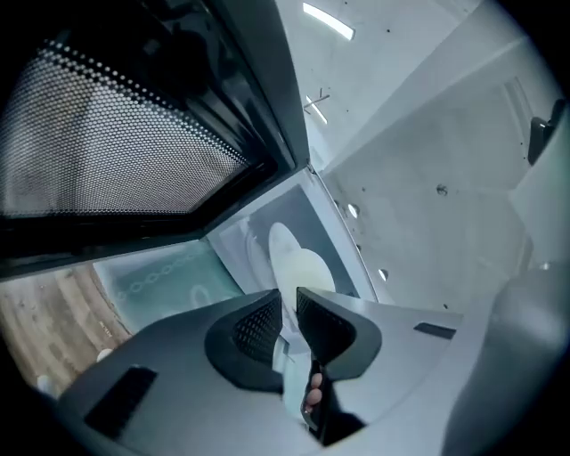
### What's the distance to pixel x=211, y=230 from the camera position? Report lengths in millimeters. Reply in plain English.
Somewhere near 230 mm.

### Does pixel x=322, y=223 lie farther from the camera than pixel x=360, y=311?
Yep.

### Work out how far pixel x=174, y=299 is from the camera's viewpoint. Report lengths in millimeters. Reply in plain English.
It's about 170 mm away.

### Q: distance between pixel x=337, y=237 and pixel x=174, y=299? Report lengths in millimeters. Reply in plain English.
I'd say 294 mm.

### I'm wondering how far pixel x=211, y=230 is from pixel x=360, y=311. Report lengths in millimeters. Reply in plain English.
~249 mm

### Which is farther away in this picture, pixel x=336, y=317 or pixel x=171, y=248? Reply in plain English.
The more distant is pixel x=171, y=248.

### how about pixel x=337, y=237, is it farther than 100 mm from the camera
Yep.

